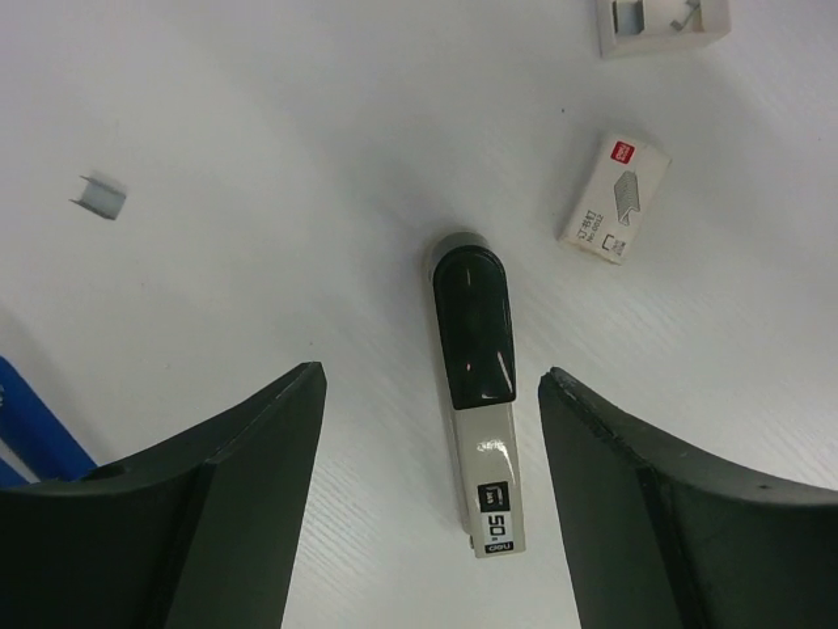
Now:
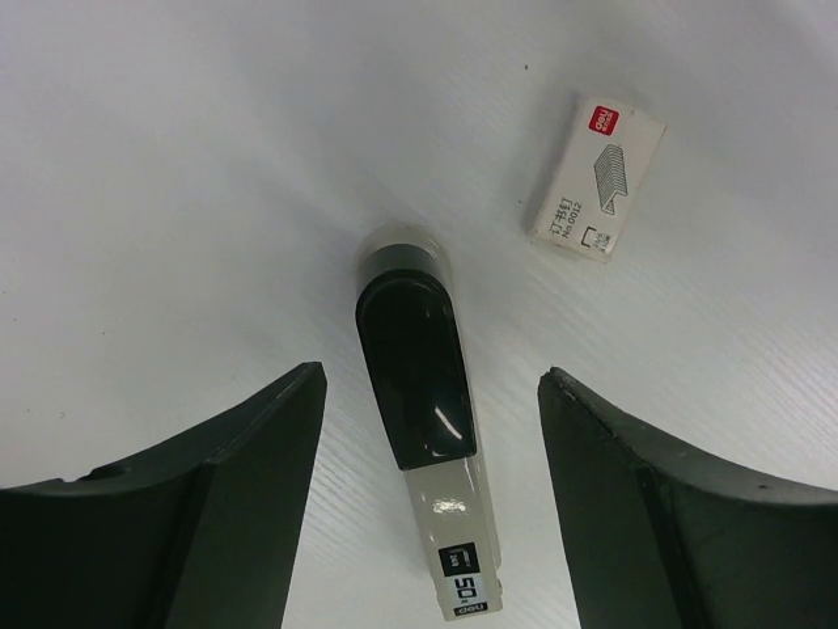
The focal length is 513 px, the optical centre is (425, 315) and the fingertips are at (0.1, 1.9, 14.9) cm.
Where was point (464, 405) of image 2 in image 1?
[511, 356]
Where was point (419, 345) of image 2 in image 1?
[481, 304]
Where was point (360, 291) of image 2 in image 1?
[434, 265]
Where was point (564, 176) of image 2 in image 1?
[590, 194]
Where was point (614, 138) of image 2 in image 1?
[630, 166]
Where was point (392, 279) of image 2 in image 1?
[463, 252]
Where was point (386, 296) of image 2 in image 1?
[459, 265]
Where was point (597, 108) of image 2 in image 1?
[617, 142]
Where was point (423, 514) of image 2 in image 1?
[468, 452]
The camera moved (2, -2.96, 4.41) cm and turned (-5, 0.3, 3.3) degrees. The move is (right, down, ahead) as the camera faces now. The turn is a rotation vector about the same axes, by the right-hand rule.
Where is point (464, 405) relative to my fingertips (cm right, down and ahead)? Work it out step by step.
Same point in image 1: (511, 356)
Lens distortion: small
Corrected for the turn = (511, 356) rotated by (5, -0.3, -3.3) degrees = (509, 306)
Disparity in y = 306 - 405 = -99 px
Pixels from centre = 306 - 315 = -9 px
Depth = (focal length × move down - pixels from centre × move ahead) / disparity = (513 × (-2.96) - (-9) × 4.41) / (-99) = (-1518.48 - (-39.69)) / (-99) = -1478.79 / (-99) = 14.9 cm
Right of the camera = (x - centre x) × depth / focal length = (464 - 425) × 14.9 / 513 = 1.1 cm
Down from the camera = (y - centre y) × depth / focal length = (405 - 315) × 14.9 / 513 = 2.6 cm
From the fingertips = (right, down, depth) - fingertips = (1.1, 2.6, 14.9) - (0.1, 1.9, 14.9) = (1.0, 0.7, 0.0) cm
Would the fingertips close on that exact spot? yes
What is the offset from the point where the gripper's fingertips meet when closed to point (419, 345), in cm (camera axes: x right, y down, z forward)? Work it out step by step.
Same point in image 1: (481, 304)
Lens distortion: small
Corrected for the turn = (481, 304) rotated by (5, -0.3, -3.3) degrees = (477, 256)
Disparity in y = 256 - 345 = -89 px
Pixels from centre = 256 - 315 = -59 px
Depth = (focal length × move down - pixels from centre × move ahead) / disparity = (513 × (-2.96) - (-59) × 4.41) / (-89) = (-1518.48 - (-260.19)) / (-89) = -1258.29 / (-89) = 14.1 cm
Right of the camera = (x - centre x) × depth / focal length = (419 - 425) × 14.1 / 513 = -0.2 cm
Down from the camera = (y - centre y) × depth / focal length = (345 - 315) × 14.1 / 513 = 0.8 cm
From the fingertips = (right, down, depth) - fingertips = (-0.2, 0.8, 14.1) - (0.1, 1.9, 14.9) = (-0.3, -1.1, -0.8) cm
Would the fingertips close on that exact spot? maybe
